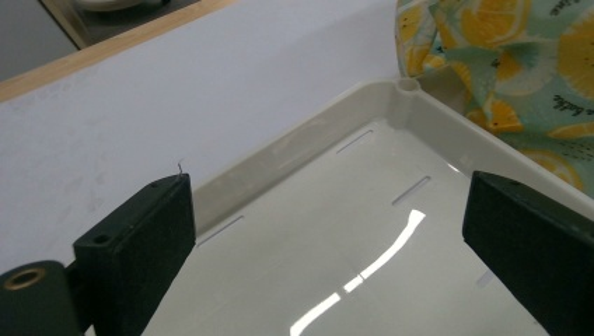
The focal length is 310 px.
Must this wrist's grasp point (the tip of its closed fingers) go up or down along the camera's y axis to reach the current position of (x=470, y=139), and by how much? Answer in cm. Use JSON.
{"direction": "up", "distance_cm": 2.5}

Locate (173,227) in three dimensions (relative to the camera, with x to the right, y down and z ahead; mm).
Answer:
(-33, 16, 81)

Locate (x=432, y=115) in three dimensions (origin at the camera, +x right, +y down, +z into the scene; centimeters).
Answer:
(9.0, -3.5, 20.2)

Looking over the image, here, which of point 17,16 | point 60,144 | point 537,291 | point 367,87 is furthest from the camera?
point 17,16

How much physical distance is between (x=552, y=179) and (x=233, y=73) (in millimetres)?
257

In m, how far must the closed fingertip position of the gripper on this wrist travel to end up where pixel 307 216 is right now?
0.09

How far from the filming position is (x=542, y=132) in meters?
0.17

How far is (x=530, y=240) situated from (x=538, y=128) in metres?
0.13

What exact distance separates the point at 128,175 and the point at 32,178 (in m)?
0.08

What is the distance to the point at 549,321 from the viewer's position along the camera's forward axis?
0.07 meters

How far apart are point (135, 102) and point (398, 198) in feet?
0.81

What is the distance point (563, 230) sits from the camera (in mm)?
63

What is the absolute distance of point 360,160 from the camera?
0.717 ft

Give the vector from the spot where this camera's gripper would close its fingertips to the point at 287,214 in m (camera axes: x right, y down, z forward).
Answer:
(-0.016, 0.023, 0.087)

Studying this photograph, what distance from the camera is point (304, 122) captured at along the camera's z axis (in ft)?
0.65

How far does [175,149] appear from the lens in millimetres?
245

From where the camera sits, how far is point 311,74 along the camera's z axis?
0.28 m

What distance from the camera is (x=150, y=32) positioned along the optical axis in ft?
1.18

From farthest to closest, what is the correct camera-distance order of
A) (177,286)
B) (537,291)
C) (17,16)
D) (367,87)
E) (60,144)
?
1. (17,16)
2. (60,144)
3. (367,87)
4. (177,286)
5. (537,291)

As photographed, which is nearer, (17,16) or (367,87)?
(367,87)

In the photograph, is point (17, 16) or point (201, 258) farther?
point (17, 16)

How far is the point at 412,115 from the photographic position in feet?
0.71

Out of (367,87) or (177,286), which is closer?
(177,286)

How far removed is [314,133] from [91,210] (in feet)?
0.56

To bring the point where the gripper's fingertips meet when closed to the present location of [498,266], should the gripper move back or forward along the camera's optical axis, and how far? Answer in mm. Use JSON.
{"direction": "back", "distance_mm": 31}

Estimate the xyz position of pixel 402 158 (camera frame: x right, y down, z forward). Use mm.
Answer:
(75, -7, 216)

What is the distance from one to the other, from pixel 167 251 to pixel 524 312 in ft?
0.59
